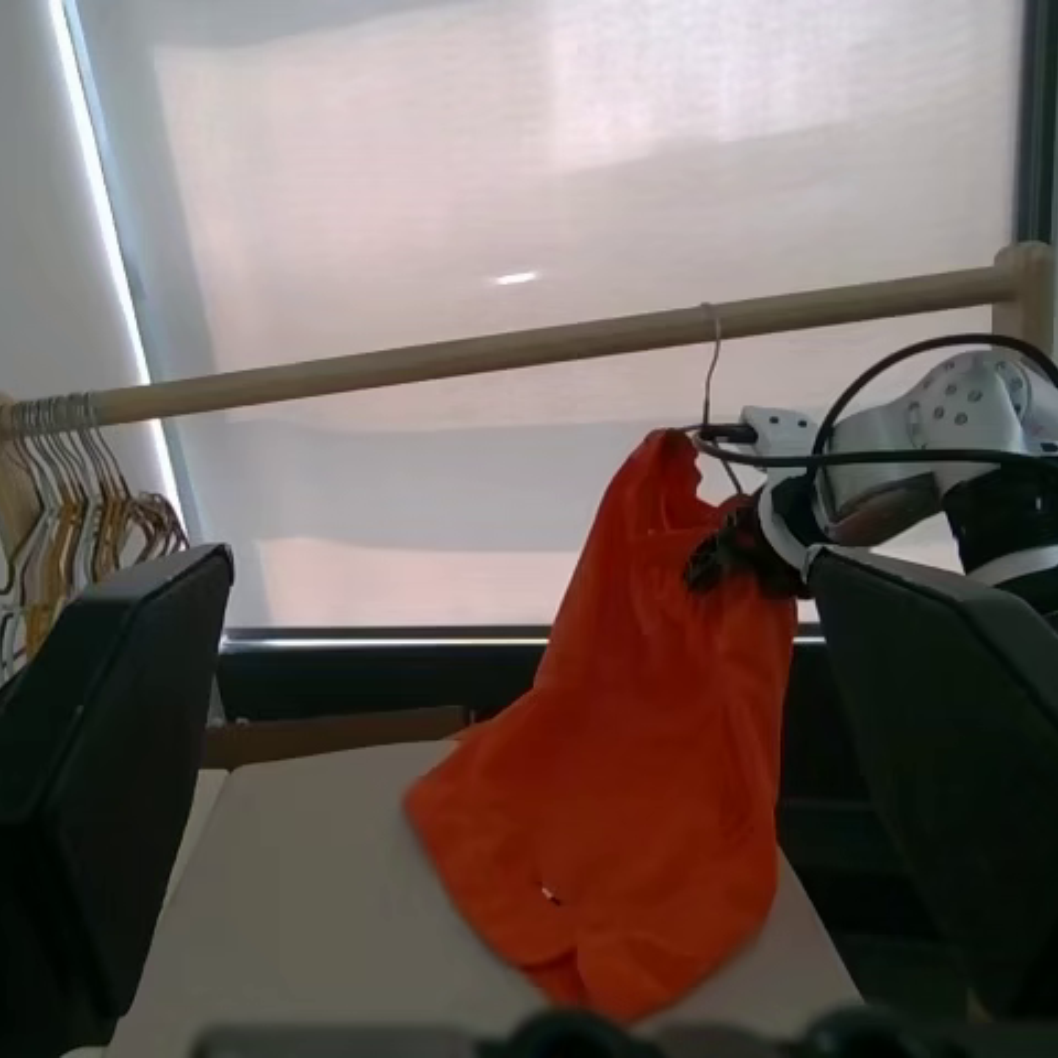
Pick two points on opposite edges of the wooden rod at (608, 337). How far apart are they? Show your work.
True span ~ 67.3 cm
Edge pixels: (99, 410), (1019, 279)
Span in the image = sqrt((1019 - 99)**2 + (410 - 279)**2) = 929 px
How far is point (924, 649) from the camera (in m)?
0.082
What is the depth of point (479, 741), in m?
0.651
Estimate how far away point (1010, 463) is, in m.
0.362
